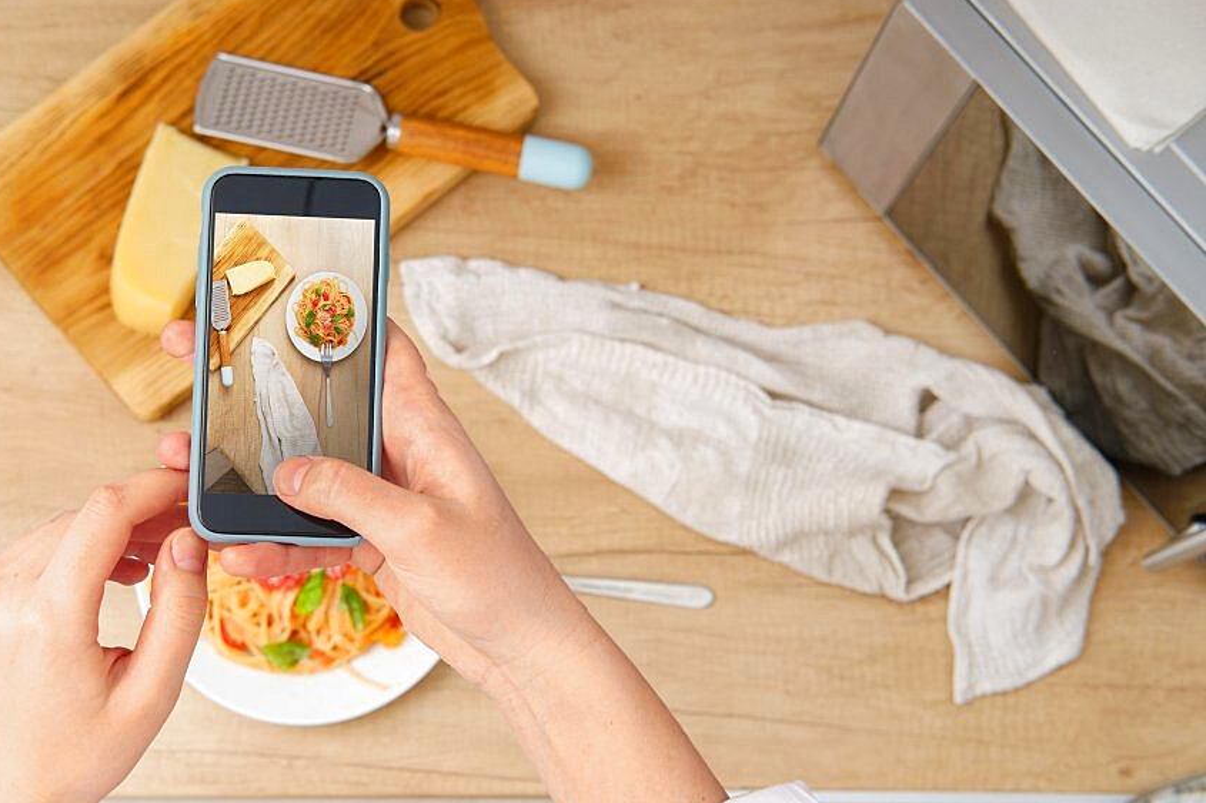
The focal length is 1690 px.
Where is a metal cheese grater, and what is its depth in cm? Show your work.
Position in the image: (363, 124)
Edges: (200, 90), (588, 170)
Apparent size = √((588 - 200)² + (170 - 90)²) = 396 px
Real size ≈ 21.5 cm
Depth = focal length × real size / apparent size = 1690 × 21.5 / 396 = 91.8 cm
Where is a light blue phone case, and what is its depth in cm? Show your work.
Position in the image: (206, 354)
Edges: (254, 539), (303, 169)
Apparent size = √((303 - 254)² + (539 - 169)²) = 373 px
Real size ≈ 15.8 cm
Depth = focal length × real size / apparent size = 1690 × 15.8 / 373 = 71.6 cm
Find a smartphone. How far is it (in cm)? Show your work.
Position in the image: (286, 344)
Edges: (260, 541), (308, 170)
Apparent size = √((308 - 260)² + (541 - 170)²) = 374 px
Real size ≈ 15.9 cm
Depth = focal length × real size / apparent size = 1690 × 15.9 / 374 = 71.8 cm
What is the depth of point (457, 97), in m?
0.95
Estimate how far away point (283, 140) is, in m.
0.91
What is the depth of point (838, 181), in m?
0.97
